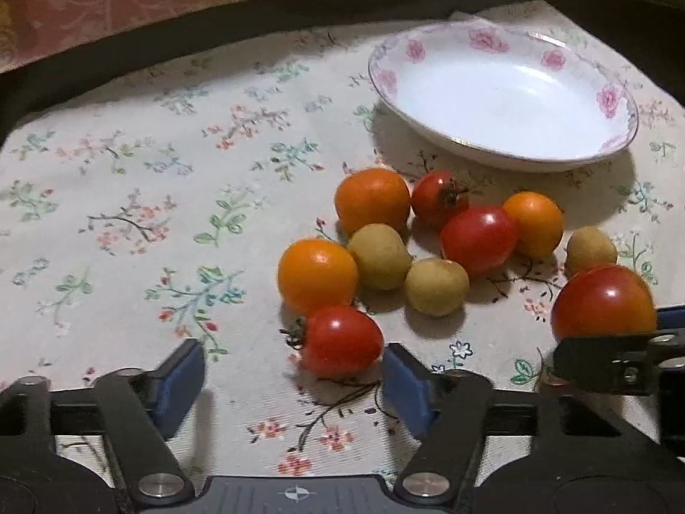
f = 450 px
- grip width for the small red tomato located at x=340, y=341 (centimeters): 2.9
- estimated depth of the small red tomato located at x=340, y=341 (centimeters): 15.5
